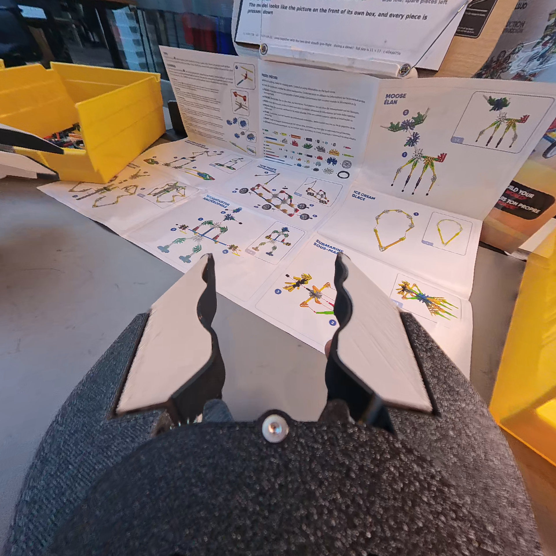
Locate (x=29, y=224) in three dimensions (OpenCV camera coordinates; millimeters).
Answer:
(-298, -64, 280)

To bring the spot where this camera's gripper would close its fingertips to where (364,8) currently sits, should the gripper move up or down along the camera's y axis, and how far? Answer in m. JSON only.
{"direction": "up", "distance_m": 0.304}

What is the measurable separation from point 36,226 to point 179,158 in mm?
249

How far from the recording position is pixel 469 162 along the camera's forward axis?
29.9 cm

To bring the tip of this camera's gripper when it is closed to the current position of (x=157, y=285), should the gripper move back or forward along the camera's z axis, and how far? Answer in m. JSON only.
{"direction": "forward", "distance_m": 0.081}

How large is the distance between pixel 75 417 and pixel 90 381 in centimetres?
1.0

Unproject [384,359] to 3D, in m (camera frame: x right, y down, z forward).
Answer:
(0.033, 0.025, 0.072)

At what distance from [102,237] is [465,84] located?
0.452m

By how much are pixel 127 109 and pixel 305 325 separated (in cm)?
45.0

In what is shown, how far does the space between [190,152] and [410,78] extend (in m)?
0.376

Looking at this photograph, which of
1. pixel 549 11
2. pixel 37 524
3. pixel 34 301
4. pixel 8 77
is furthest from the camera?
pixel 8 77

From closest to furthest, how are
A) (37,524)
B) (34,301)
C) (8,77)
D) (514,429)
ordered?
(37,524), (514,429), (34,301), (8,77)

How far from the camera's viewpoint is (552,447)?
130 millimetres

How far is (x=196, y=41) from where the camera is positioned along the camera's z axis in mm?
3917

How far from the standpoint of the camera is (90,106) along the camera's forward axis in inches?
11.93

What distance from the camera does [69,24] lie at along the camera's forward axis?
287.7 cm

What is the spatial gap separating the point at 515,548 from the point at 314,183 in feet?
1.356

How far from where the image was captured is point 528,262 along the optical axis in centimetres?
29.1

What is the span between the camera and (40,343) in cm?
18.4

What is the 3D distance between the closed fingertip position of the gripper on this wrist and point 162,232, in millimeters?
202

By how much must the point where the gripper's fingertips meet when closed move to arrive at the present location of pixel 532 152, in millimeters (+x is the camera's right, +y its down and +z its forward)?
(288, -128, 111)

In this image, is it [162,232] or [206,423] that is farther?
[162,232]

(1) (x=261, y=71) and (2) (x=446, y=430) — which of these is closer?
(2) (x=446, y=430)

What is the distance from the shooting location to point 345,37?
0.956ft

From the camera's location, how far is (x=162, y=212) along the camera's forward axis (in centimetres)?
31.7

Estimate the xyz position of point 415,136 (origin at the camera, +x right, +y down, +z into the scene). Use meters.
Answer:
(0.187, -0.191, 0.316)

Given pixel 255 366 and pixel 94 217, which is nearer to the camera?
pixel 255 366
